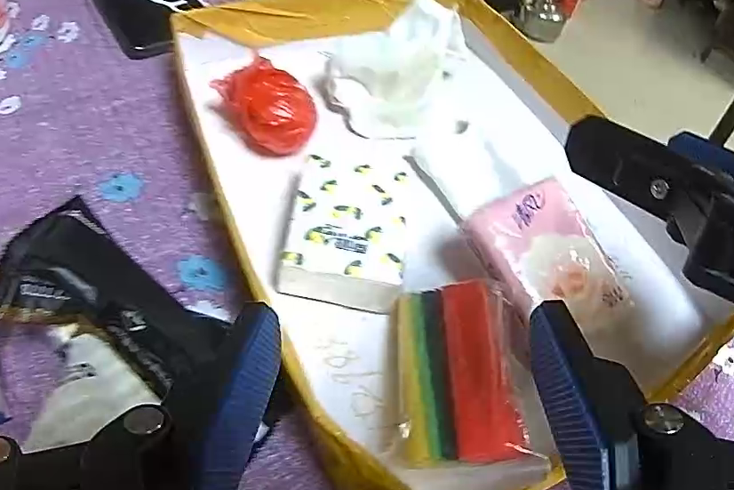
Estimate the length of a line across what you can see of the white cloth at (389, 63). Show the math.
Physical span ~ 6.1 cm
Opposite edges: (346, 36), (430, 88)
Span in pixels = sqrt((430 - 346)**2 + (88 - 36)**2) = 99 px
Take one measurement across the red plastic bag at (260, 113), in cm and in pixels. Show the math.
Physical span ~ 4.5 cm
Opposite edges: (236, 132), (301, 85)
Span in pixels = sqrt((301 - 236)**2 + (132 - 85)**2) = 80 px
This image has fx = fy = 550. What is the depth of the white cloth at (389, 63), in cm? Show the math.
Distance from the camera = focal length * physical span / span in pixels = 550 * 6.1 / 99 = 33.9 cm
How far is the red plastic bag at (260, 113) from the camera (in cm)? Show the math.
Distance from the camera = focal length * physical span / span in pixels = 550 * 4.5 / 80 = 30.9 cm
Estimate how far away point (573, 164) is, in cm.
16.4
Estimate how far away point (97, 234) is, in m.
0.20
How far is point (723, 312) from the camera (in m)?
0.26
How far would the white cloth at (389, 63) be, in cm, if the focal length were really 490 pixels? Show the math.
Distance from the camera = focal length * physical span / span in pixels = 490 * 6.1 / 99 = 30.2 cm
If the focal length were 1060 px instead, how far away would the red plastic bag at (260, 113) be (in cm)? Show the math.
Distance from the camera = focal length * physical span / span in pixels = 1060 * 4.5 / 80 = 59.6 cm
